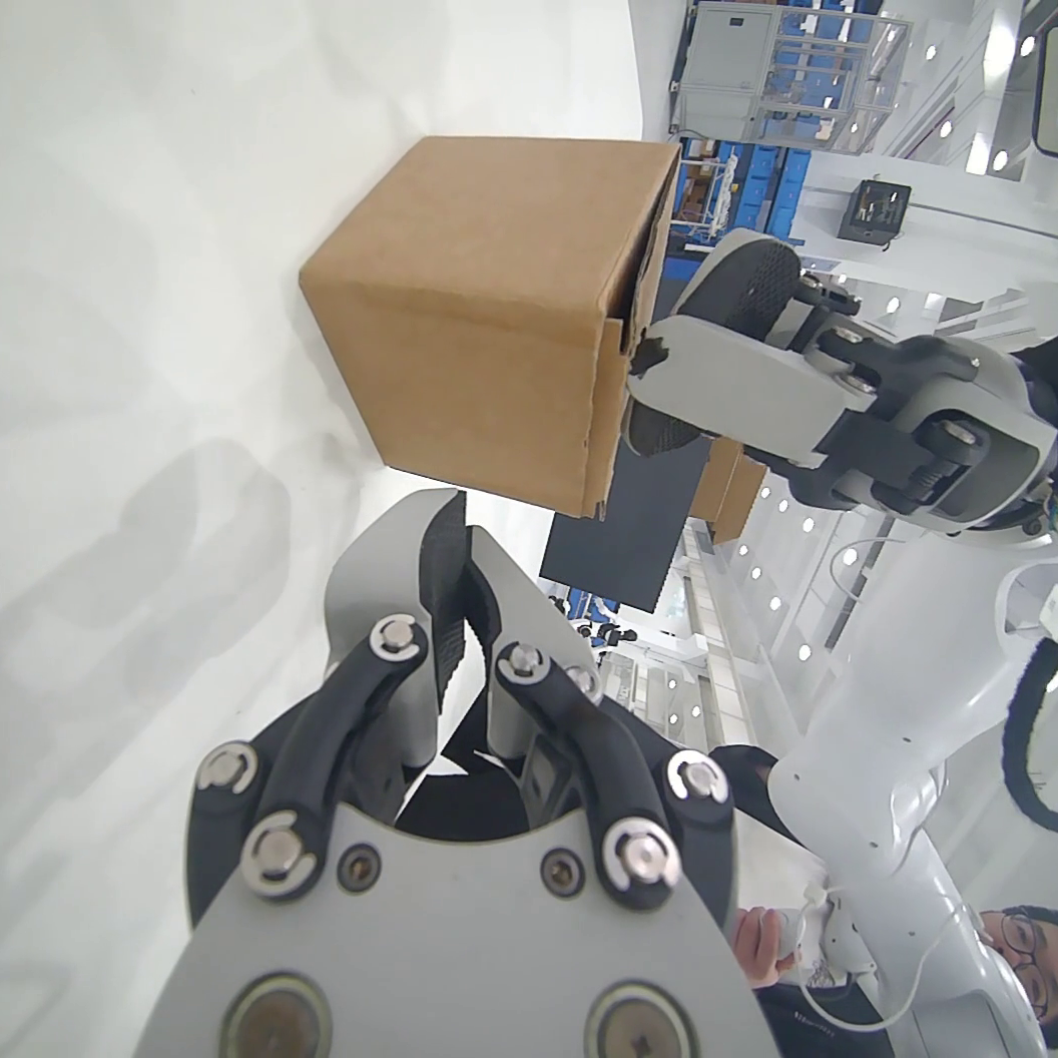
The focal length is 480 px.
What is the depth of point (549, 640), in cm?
9.2
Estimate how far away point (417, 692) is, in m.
0.084
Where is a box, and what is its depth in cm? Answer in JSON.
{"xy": [481, 303], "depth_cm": 10.7}
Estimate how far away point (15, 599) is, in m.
0.083
